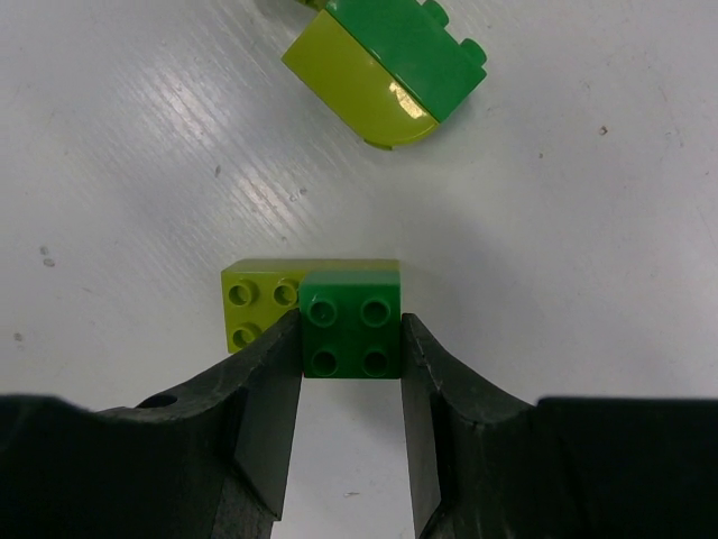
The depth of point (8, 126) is 6.7 inches.
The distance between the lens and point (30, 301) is 7.3 inches.
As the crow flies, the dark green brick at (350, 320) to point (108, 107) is 4.9 inches.
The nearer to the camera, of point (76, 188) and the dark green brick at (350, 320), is the dark green brick at (350, 320).
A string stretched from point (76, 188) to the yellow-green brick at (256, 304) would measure 3.6 inches.
